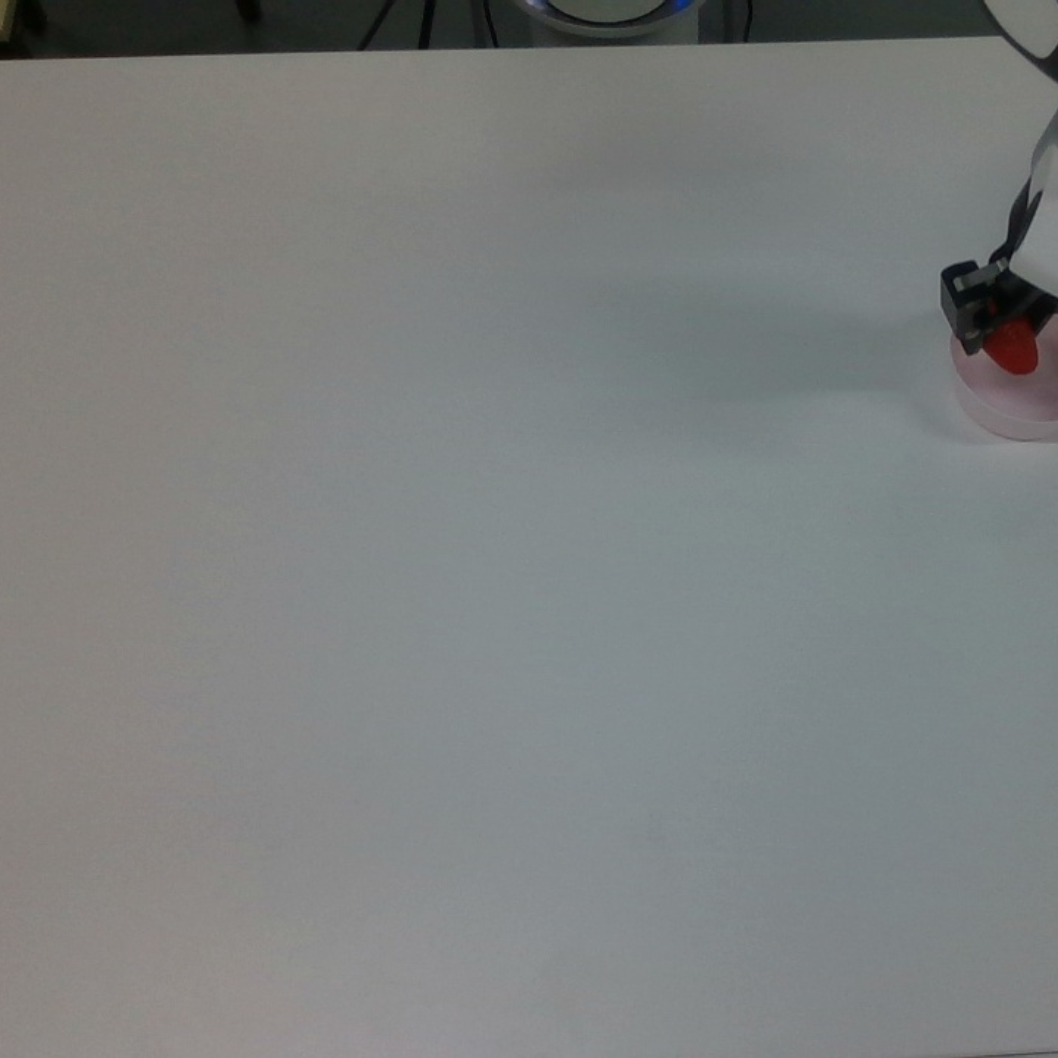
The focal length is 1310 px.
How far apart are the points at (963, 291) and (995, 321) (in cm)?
6.0
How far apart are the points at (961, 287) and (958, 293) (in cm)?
0.4
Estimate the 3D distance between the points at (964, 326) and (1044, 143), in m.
0.152
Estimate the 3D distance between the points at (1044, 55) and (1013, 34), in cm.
2.1
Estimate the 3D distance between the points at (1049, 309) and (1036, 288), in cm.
7.9
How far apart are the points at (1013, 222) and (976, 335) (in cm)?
11.7
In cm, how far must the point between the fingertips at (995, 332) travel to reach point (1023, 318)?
2.2
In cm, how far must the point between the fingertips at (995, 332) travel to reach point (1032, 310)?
2.9
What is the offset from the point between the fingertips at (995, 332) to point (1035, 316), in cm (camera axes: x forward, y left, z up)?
-1.4, -2.4, 0.9
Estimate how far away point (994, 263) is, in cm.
80.0
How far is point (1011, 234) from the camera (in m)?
0.778
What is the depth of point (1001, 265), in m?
0.798
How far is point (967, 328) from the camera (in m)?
0.844
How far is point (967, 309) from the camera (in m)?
0.812
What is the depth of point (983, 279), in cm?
80.0
